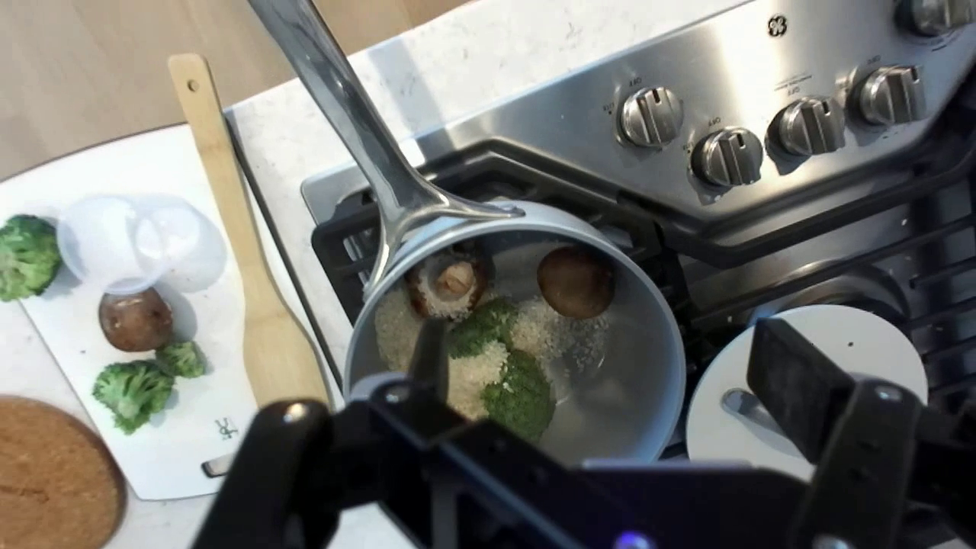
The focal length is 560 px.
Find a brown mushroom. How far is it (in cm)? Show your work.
Location: (138, 320)
Endpoints: (132, 294), (140, 351)
Apparent size = sqrt((140 - 132)^2 + (351 - 294)^2) = 58 px
True size ≈ 4.3 cm
Depth = focal length * true size / apparent size = 560 * 4.3 / 58 = 41.5 cm
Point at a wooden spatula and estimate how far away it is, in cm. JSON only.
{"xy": [229, 222], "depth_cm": 43.4}
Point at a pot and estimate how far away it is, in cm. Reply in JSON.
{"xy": [629, 381], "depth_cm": 40.6}
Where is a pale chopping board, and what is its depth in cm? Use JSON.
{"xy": [217, 329], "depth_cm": 46.5}
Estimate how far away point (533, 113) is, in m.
0.426
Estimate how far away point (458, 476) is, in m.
0.089
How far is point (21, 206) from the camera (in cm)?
42.4
